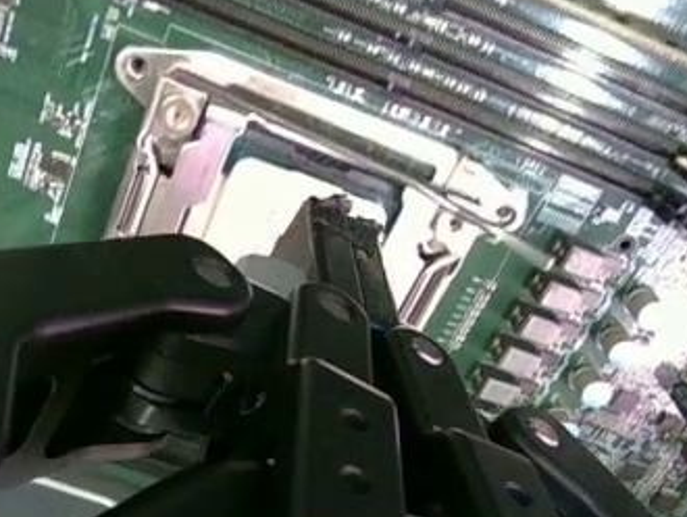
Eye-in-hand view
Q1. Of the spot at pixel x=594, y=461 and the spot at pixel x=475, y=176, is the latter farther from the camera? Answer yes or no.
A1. Yes.

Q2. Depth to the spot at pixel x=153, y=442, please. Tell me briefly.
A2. Estimated at 11.0 cm.

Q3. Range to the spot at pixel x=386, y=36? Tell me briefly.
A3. That's 18.2 cm.

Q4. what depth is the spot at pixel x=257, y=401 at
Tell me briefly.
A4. 10.9 cm, roughly.

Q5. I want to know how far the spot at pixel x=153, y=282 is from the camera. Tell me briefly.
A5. Depth: 10.5 cm.

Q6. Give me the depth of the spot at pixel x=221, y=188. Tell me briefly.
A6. Somewhere near 19.1 cm.

